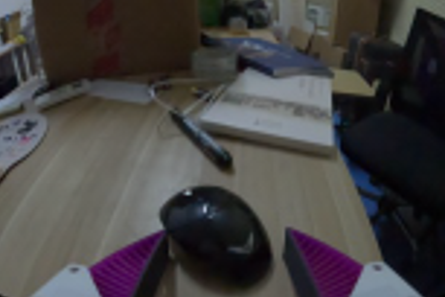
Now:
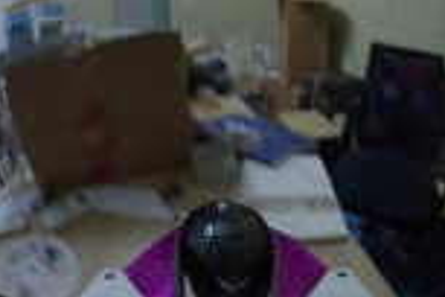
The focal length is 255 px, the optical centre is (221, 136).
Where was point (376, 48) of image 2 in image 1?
[420, 13]
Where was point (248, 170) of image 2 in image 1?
[246, 75]
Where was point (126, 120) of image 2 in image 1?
[132, 15]
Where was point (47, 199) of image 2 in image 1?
[49, 87]
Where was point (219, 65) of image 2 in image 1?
[259, 2]
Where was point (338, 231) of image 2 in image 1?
[322, 142]
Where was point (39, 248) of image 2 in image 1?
[21, 123]
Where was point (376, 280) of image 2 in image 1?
[356, 216]
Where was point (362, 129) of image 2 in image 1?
[397, 95]
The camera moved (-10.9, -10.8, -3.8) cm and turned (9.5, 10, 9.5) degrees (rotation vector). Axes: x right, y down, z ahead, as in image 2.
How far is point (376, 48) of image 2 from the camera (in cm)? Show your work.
Match in image 1: (420, 13)
Lens distortion: too large to triangulate
Depth by eye ≈ 109.7 cm
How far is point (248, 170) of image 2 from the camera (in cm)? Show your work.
Match in image 1: (246, 75)
Lens distortion: small
Without the rotation = (246, 75) rotated by (-9.5, -10, -9.5) degrees = (195, 119)
Shift in x = 195 − 248 = -53 px
Pixels from centre = 195 − 221 = -26 px
Depth = (focal length × move right − pixels from centre × move ahead) / shift = (255 × (-10.9) − (-26) × (-3.8)) / (-53) = (-2779.5 − 98.8) / (-53) = -2878.3 / (-53) = 54.3 cm
